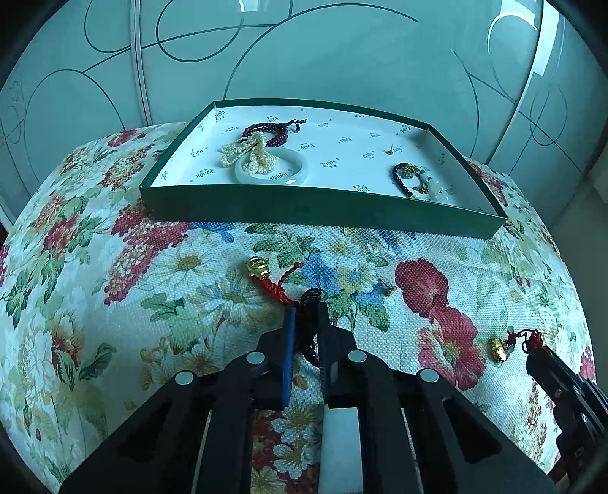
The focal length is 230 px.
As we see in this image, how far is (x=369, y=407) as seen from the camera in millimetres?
54

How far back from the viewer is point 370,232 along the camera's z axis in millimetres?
179

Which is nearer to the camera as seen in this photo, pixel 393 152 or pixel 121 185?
pixel 121 185

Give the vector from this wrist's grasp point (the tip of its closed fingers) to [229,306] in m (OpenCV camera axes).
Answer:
(-0.046, -0.004, 0.001)

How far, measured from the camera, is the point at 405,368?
0.12m

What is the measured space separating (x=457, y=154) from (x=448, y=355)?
256 mm

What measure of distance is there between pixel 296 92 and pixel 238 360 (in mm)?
378

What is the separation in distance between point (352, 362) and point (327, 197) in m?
0.11

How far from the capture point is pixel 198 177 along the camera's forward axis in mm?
199

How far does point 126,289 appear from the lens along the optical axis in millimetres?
125

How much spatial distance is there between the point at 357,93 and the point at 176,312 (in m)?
0.39

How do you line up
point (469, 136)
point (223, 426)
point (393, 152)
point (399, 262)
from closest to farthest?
point (223, 426)
point (399, 262)
point (393, 152)
point (469, 136)

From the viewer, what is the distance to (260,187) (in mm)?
143

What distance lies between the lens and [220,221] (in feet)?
0.55

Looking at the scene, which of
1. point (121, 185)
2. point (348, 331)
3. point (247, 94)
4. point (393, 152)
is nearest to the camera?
point (348, 331)

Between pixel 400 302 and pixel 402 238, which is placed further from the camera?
pixel 402 238

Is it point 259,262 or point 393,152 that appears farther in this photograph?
point 393,152

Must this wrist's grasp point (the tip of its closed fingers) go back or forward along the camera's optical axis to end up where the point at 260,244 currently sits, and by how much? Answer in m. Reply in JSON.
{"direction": "forward", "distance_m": 0.030}

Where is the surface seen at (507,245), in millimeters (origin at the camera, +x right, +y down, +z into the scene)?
(237, -10, 200)

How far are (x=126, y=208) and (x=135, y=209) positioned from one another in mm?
14

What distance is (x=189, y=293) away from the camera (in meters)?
0.13

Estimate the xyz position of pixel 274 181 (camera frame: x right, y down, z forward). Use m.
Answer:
(-0.028, -0.063, 0.194)

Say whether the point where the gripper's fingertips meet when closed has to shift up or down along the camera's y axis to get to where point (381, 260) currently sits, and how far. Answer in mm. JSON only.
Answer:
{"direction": "up", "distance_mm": 30}

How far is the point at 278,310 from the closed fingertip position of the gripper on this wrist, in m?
0.02

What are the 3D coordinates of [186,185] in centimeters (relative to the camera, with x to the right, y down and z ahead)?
(-8.1, -4.6, 13.7)

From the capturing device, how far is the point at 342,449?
85 millimetres

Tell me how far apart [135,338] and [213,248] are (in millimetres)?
83
